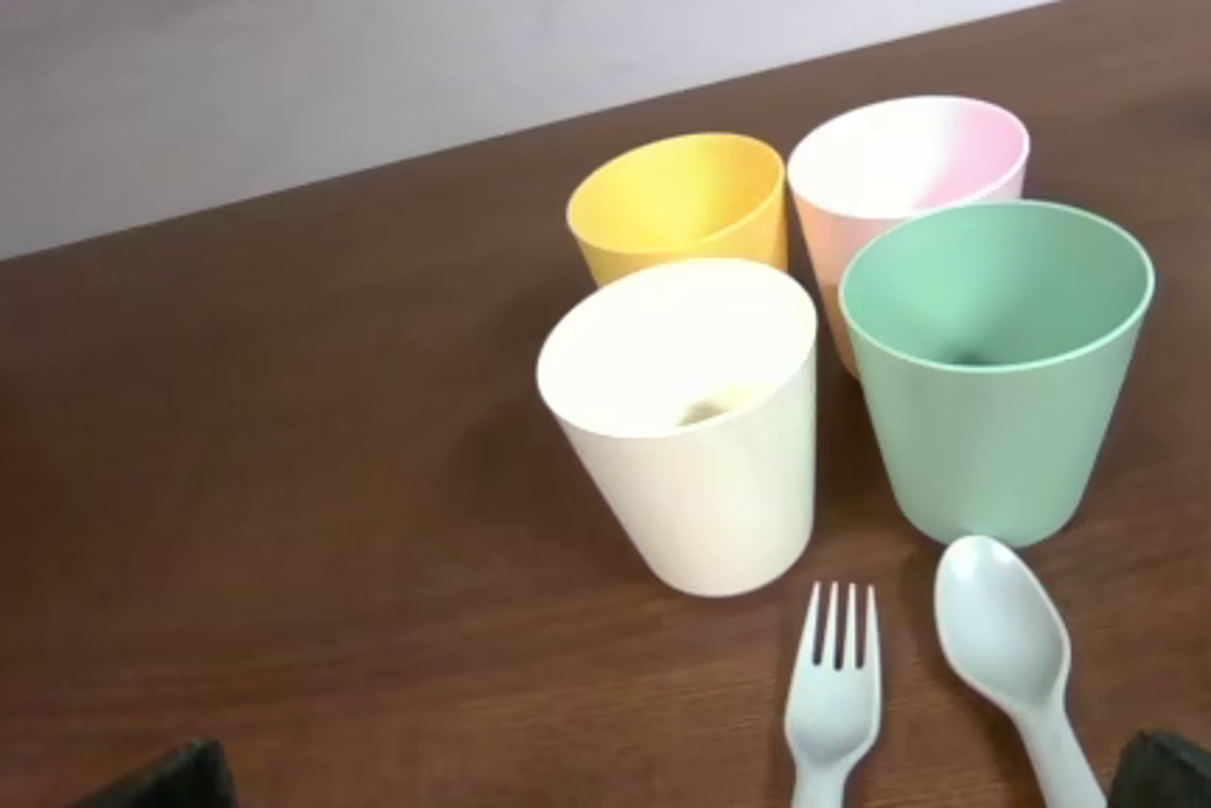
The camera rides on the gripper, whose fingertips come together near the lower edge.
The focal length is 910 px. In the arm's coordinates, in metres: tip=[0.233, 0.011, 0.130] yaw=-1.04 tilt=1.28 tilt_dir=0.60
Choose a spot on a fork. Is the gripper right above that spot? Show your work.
Fork: pixel (836, 680)
Where the gripper would land: below the image
Error right in the image ≈ 0.014 m
Error up in the image ≈ 0.097 m
Image right, in the arm's axes = (cos(yaw), sin(yaw)) = (cos(-1.04), sin(-1.04)) = (0.506, -0.862)
Image up, in the arm's axes = (-sin(yaw), cos(yaw)) = (0.862, 0.506)
Move = error right × image right + error up × image up = 0.014 × (0.506, -0.862) + 0.097 × (0.862, 0.506) = (0.091, 0.037) m
Goal = tip + move = (0.233, 0.011) + (0.091, 0.037) = (0.324, 0.048) m
Distance to move = √(0.091² + 0.037²) = 0.098 m
Lined up (within 0.02 m)? 0.098 ≥ 0.02, so no
